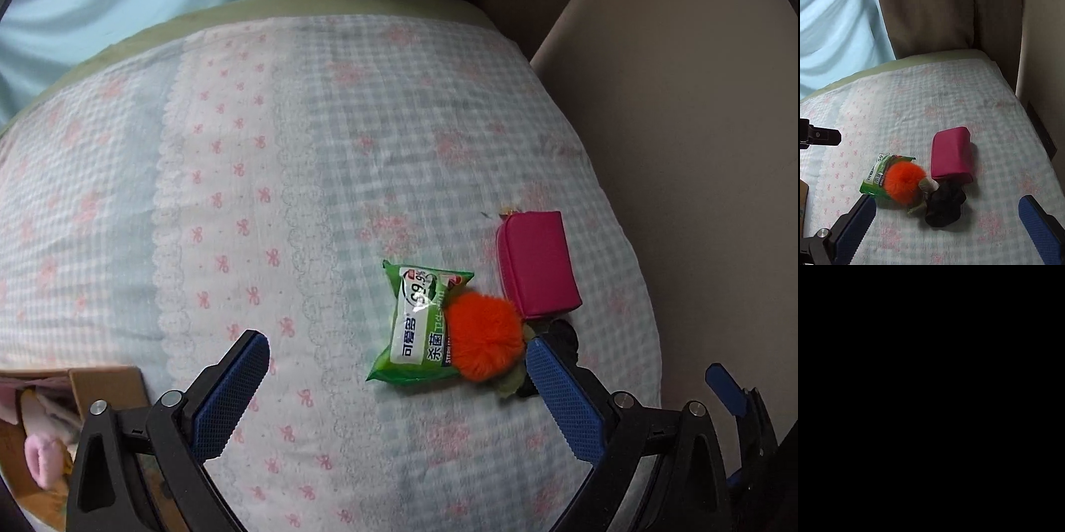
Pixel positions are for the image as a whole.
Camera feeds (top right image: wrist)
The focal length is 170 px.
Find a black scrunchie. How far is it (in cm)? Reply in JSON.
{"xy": [945, 204], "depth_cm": 23.0}
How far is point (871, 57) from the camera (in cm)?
82.1
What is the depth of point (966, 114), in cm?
38.9
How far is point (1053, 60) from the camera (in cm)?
39.9
